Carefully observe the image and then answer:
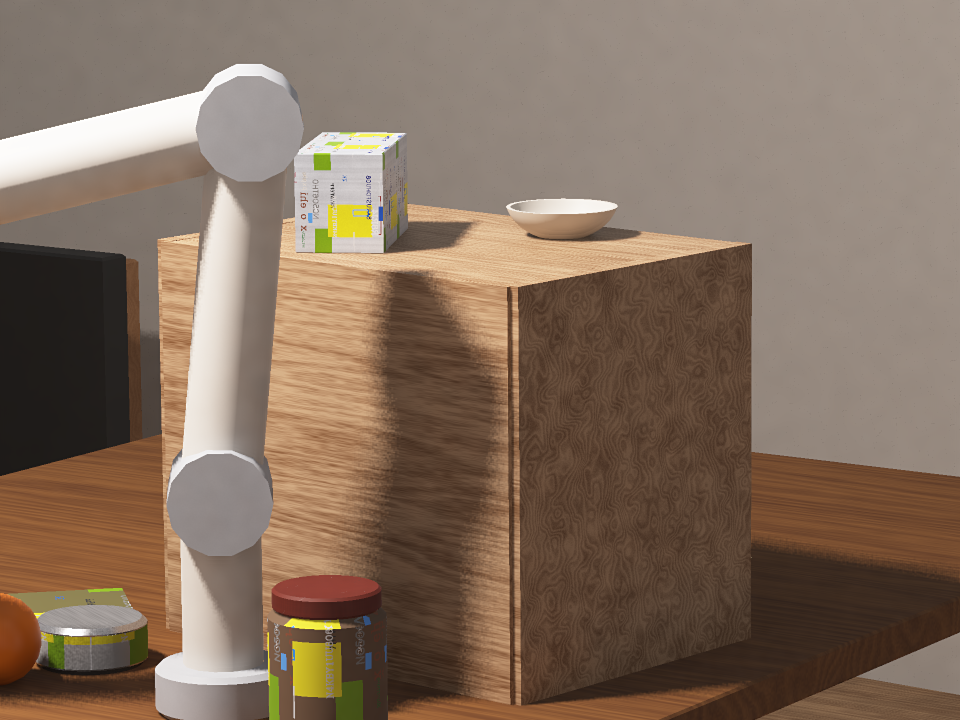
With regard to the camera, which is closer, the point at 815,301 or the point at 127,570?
the point at 127,570

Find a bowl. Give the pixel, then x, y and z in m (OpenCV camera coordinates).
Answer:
(561, 217), at (0.061, -0.107, 3.191)

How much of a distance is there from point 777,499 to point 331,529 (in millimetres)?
700

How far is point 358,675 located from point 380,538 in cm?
24.8

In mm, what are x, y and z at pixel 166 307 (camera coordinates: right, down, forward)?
(-238, -40, 3229)

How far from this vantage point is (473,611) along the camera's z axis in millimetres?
3057

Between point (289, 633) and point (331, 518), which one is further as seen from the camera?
point (331, 518)

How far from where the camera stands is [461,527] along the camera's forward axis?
3054 mm

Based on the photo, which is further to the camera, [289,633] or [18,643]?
[18,643]

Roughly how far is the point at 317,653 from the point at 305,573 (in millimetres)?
303

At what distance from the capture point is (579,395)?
10.018 ft

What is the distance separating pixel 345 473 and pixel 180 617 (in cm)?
22.4

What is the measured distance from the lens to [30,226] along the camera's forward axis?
6750 millimetres

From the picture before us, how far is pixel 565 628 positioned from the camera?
10.074 ft

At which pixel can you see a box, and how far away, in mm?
(351, 193), 3145 mm

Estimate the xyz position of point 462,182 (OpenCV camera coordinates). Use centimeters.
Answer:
(-2.5, -25.8, 618.7)

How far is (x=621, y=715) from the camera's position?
301.4 centimetres

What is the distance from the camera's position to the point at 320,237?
3154 mm

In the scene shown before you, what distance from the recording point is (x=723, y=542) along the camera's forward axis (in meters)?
3.198
